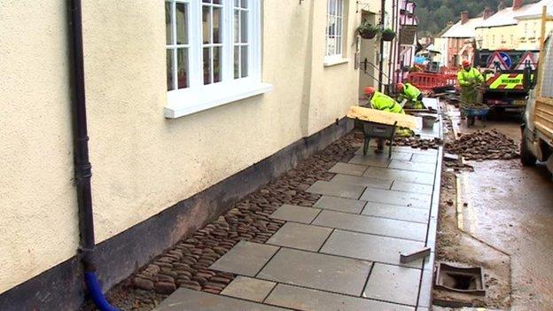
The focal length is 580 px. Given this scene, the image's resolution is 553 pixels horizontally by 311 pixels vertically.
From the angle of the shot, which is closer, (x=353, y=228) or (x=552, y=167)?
(x=353, y=228)

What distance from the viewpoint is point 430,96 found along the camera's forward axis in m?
24.6

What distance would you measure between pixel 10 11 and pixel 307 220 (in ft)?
12.6

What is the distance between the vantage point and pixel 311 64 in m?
9.07

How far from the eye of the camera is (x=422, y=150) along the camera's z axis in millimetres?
10766

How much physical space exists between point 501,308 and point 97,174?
3347 mm

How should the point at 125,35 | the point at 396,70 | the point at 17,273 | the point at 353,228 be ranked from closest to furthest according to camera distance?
the point at 17,273, the point at 125,35, the point at 353,228, the point at 396,70

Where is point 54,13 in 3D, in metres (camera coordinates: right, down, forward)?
(-1.36, -0.87, 3.54)

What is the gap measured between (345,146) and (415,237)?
16.8 ft

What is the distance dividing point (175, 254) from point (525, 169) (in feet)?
24.3

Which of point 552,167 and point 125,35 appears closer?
point 125,35

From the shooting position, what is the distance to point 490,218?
7.29 metres

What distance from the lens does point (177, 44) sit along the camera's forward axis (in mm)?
5270

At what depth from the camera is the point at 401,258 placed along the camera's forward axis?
5129mm

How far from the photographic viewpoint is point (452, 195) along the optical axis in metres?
8.40

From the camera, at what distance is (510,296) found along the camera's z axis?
4.95 m

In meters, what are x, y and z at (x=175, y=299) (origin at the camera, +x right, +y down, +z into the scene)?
(-0.75, 1.06, 4.24)

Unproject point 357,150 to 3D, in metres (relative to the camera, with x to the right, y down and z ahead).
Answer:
(1.48, -0.10, 10.48)

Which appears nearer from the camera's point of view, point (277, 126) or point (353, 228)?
point (353, 228)

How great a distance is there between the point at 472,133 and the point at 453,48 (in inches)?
2236

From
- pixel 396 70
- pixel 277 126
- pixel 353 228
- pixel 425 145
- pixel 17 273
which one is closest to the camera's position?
pixel 17 273

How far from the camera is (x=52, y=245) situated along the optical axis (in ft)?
12.1

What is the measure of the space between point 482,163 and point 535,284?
5829 millimetres
